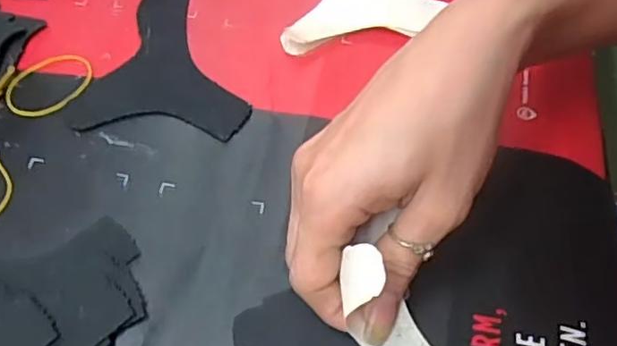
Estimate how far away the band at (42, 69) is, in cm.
34.1
